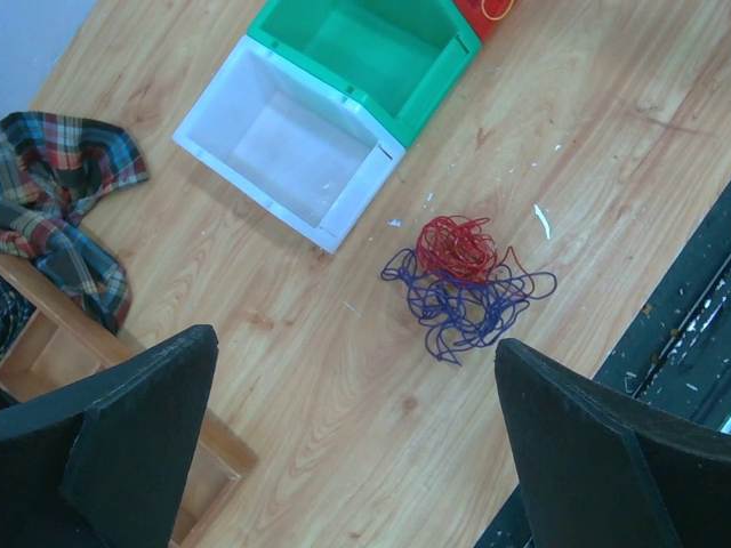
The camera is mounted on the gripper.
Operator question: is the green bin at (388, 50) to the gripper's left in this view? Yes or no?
No.
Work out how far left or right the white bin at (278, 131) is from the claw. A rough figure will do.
9 cm to the left.
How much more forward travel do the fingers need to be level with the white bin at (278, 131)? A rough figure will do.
Around 37 cm.
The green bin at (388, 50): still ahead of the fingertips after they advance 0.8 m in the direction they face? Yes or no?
No.
